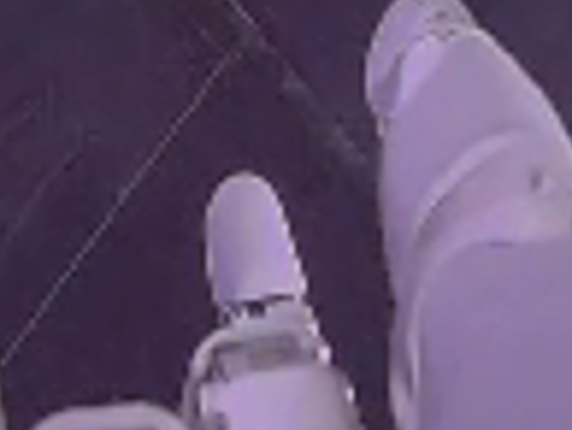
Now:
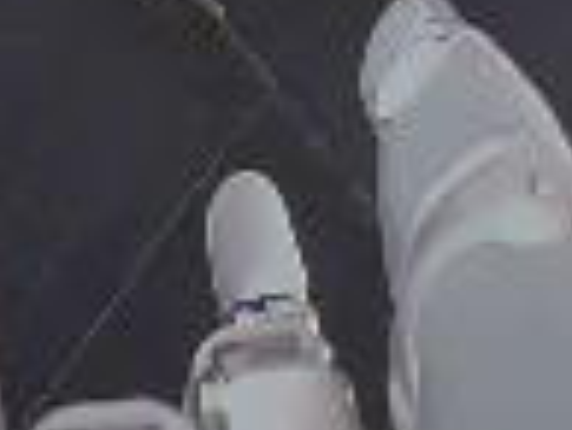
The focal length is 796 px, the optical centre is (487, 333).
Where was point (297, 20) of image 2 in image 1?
out of view
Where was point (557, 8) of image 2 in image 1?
out of view
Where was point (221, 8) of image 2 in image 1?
out of view
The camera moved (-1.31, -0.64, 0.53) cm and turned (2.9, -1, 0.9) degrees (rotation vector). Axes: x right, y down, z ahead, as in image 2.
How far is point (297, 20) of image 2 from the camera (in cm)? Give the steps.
Match in image 1: out of view, so can't triangulate
Depth by eye ≈ 101.5 cm
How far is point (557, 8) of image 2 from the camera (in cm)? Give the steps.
Match in image 1: out of view, so can't triangulate
Depth by eye ≈ 102.1 cm
